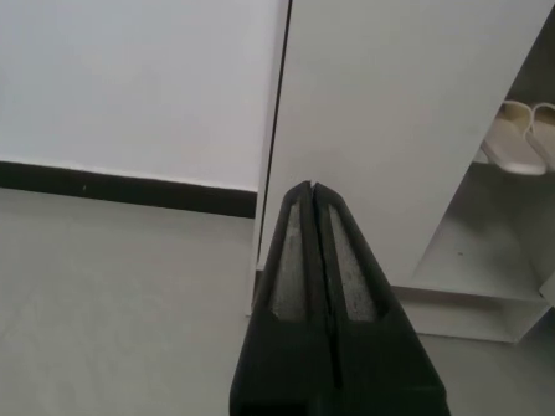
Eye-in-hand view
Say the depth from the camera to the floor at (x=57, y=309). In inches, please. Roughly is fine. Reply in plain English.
I'd estimate 27 inches.
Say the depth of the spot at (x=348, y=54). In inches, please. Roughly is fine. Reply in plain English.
I'd estimate 16 inches.
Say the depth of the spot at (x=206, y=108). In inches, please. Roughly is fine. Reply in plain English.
I'd estimate 29 inches.
